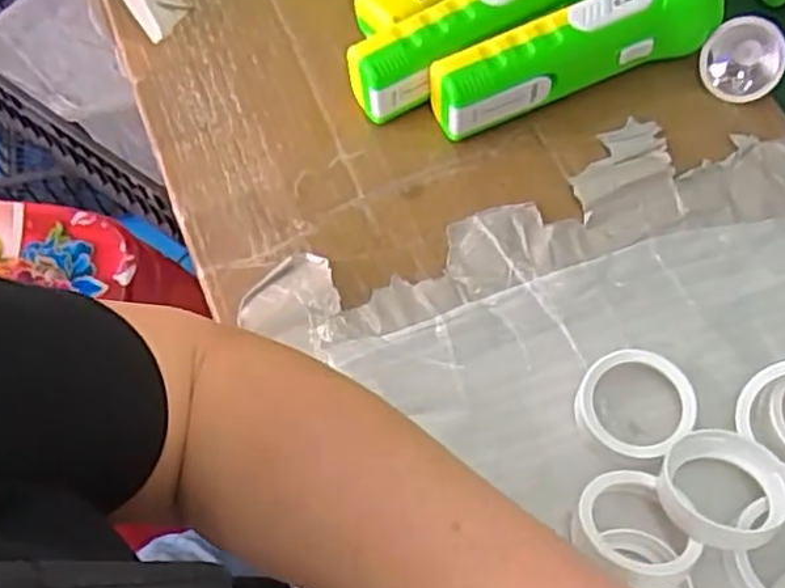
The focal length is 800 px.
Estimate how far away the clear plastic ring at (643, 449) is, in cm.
36.5
